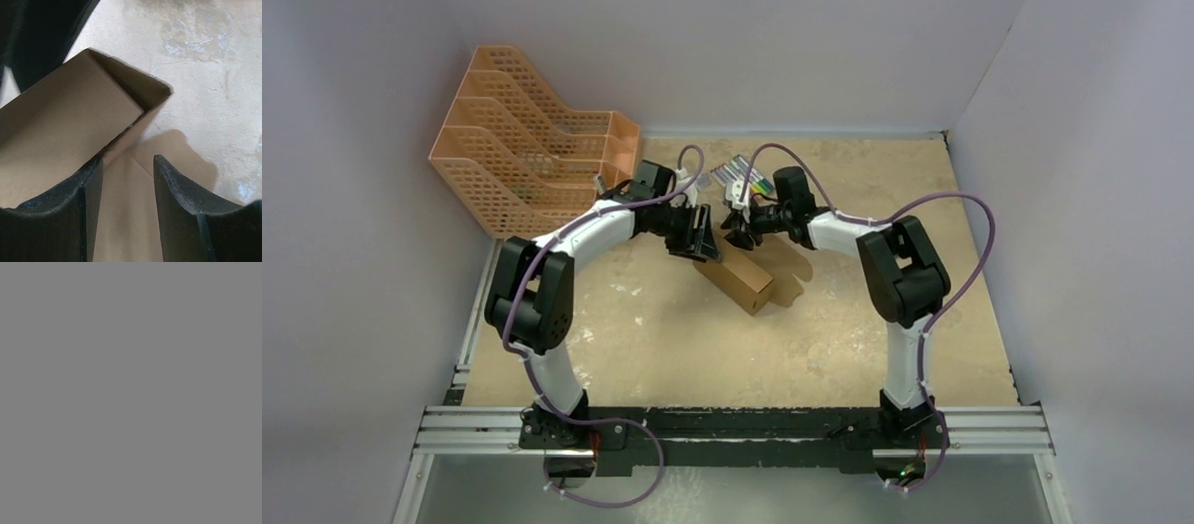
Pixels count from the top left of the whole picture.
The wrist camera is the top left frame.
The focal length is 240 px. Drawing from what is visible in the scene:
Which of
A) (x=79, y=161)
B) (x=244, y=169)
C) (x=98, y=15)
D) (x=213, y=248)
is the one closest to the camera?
(x=213, y=248)

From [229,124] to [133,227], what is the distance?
133 mm

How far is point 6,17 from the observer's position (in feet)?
0.21

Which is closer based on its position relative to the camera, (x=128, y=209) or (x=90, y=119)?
(x=90, y=119)

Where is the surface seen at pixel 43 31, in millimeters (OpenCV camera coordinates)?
(-44, -50, 120)

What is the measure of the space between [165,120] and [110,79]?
0.350 ft

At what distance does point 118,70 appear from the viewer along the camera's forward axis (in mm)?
136

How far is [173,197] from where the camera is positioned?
0.08 m

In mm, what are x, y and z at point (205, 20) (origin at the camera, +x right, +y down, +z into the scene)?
(84, -125, 269)

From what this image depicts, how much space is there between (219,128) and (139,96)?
119 millimetres

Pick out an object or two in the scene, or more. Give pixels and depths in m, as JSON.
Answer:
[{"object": "raised box wall", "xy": [58, 125], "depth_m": 0.119}]

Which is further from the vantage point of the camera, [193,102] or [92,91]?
[193,102]

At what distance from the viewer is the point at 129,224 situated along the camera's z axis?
193 mm

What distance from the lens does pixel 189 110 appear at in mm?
232

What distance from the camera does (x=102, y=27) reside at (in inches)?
9.94

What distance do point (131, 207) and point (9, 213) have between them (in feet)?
0.55

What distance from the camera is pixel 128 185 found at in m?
0.20

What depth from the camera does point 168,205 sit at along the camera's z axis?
90mm
